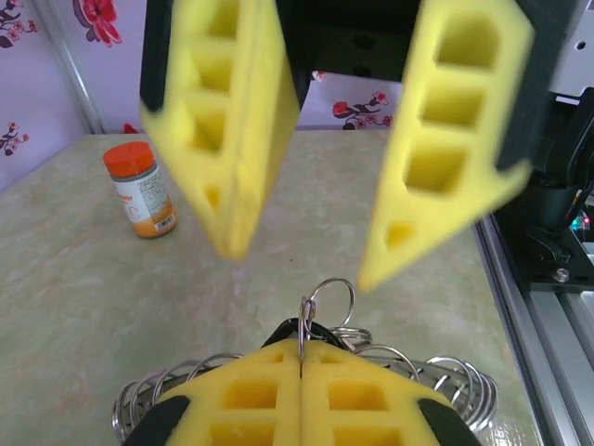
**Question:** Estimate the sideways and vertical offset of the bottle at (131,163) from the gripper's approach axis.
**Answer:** Move 18.7cm to the left and 6.3cm down.

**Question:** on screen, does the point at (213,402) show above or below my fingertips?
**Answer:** In the image, the point at (213,402) is below the fingertips.

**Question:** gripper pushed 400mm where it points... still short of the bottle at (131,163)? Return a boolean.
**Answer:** false

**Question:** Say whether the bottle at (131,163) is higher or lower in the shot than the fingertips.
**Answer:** In the shot, the bottle at (131,163) appears higher than the fingertips.

